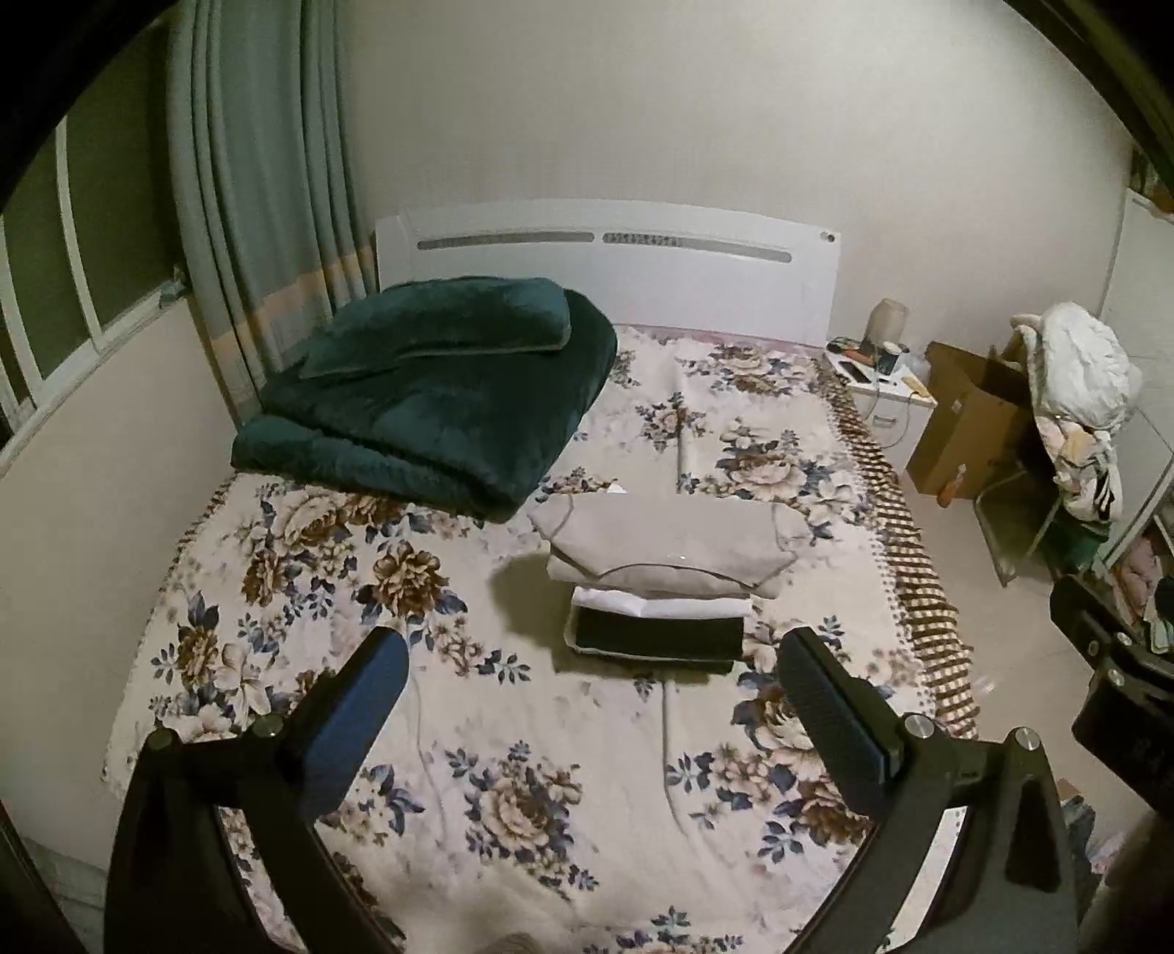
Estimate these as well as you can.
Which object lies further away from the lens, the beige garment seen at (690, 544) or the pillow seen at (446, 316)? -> Probably the pillow.
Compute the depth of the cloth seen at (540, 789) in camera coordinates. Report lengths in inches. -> The depth is 19.7 in.
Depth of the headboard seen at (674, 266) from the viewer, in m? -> Its depth is about 1.385 m.
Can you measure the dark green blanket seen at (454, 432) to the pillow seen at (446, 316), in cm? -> Estimated: 35.0 cm.
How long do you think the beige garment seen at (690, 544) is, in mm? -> Approximately 307 mm.
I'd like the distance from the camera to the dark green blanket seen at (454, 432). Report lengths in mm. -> That's 794 mm.
